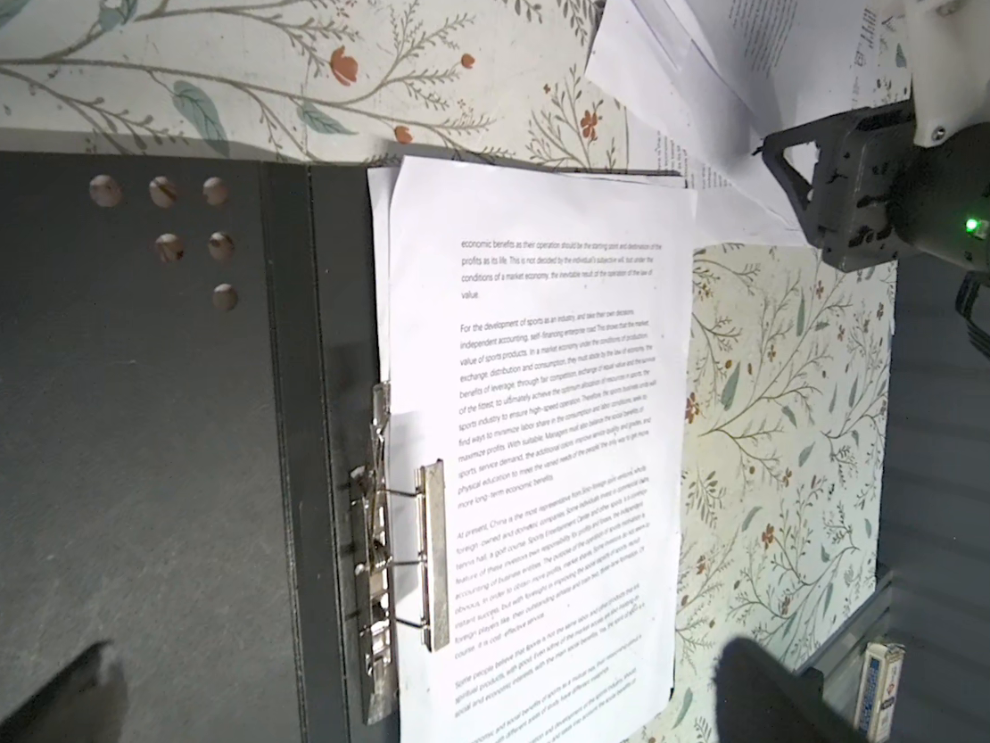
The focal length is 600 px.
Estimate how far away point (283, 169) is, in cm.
19.4
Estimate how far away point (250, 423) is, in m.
0.194
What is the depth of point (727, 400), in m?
0.399
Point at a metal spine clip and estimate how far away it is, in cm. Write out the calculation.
Position in the image: (374, 563)
Edge pixels: (354, 553), (445, 550)
Size in the image = √((445 - 354)² + (553 - 550)²) = 91 px
Real size ≈ 3.4 cm
Depth = focal length × real size / size in the image = 600 × 3.4 / 91 = 22.4 cm
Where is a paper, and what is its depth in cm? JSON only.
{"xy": [540, 269], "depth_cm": 27.0}
